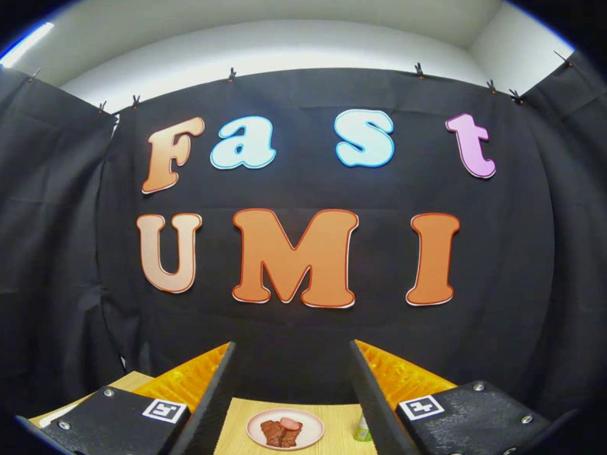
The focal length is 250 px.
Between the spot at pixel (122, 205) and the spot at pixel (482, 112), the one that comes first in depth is the spot at pixel (482, 112).
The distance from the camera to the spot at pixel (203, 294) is 28.3 inches.
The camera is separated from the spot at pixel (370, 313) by 25.9 inches.
